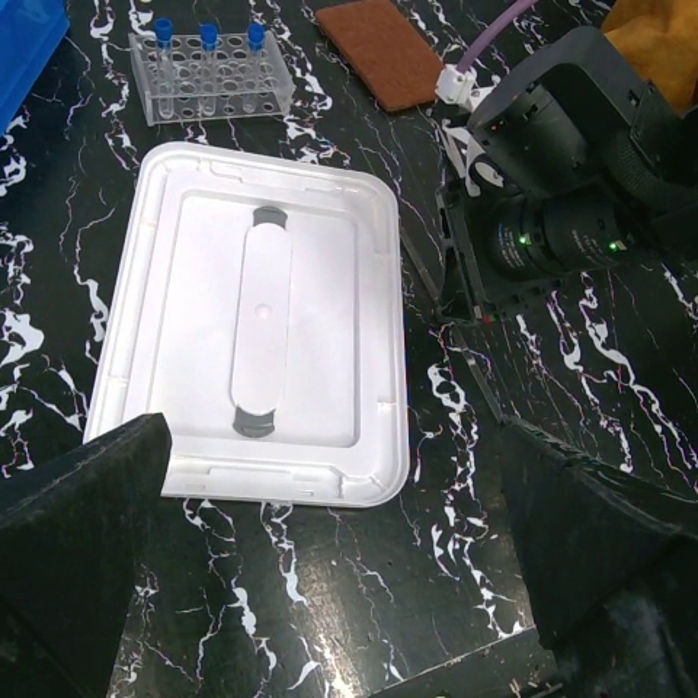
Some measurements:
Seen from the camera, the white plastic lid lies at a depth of 17.1 inches.
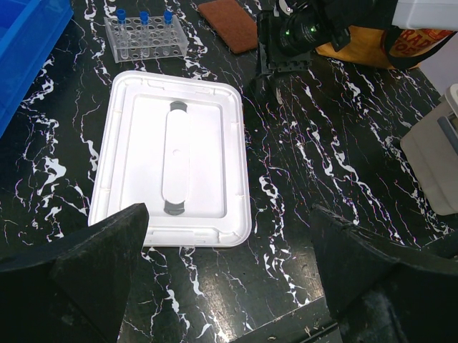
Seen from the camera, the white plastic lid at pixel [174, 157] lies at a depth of 17.1 inches.
